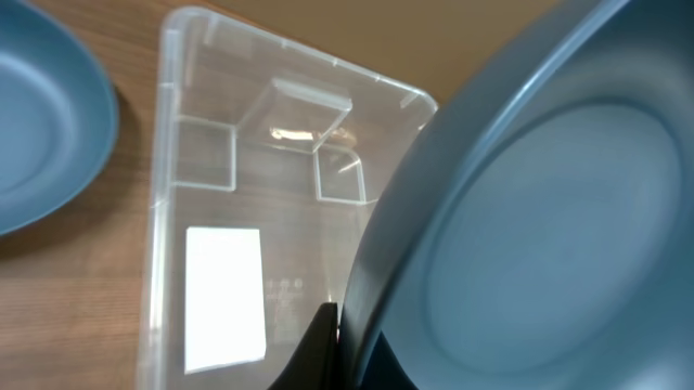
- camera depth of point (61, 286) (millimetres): 266
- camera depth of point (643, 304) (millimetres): 150
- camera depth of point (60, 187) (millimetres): 278
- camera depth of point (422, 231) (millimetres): 62
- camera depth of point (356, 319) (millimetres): 74
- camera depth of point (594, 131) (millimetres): 108
